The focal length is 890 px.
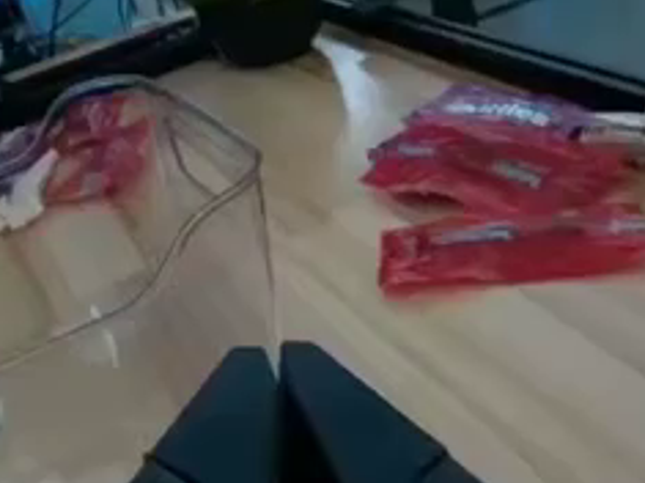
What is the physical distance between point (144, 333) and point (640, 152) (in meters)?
0.240

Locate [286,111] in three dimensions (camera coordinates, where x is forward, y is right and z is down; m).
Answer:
(0.600, -0.025, -0.086)

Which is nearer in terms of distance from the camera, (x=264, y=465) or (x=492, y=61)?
(x=264, y=465)

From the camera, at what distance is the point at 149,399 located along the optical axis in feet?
1.208

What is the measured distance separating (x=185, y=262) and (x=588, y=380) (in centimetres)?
19.9

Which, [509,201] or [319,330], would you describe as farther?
[509,201]

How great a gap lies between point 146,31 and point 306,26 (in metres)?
0.173

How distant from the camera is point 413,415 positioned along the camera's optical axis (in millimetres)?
327

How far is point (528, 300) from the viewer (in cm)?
37.3

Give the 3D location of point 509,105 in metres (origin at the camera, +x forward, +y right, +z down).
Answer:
(0.498, 0.096, -0.072)

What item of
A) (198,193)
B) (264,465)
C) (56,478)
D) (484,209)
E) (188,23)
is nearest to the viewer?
(264,465)

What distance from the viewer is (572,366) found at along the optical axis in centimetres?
33.4

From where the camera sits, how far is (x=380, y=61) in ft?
2.118

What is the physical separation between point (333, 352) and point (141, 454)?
8.6cm

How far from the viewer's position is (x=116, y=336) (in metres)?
0.409

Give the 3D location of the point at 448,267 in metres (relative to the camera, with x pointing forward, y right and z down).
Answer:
(0.395, 0.051, 0.011)

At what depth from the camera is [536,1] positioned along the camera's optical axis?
3.637 metres

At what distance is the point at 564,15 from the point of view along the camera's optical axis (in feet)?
11.313

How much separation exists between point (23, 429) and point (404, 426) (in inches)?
12.47

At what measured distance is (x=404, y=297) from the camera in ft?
1.277

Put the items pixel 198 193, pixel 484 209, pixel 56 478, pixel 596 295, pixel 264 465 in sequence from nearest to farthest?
pixel 264 465, pixel 56 478, pixel 596 295, pixel 484 209, pixel 198 193

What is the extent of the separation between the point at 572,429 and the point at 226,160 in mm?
289

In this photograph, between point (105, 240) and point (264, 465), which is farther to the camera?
point (105, 240)
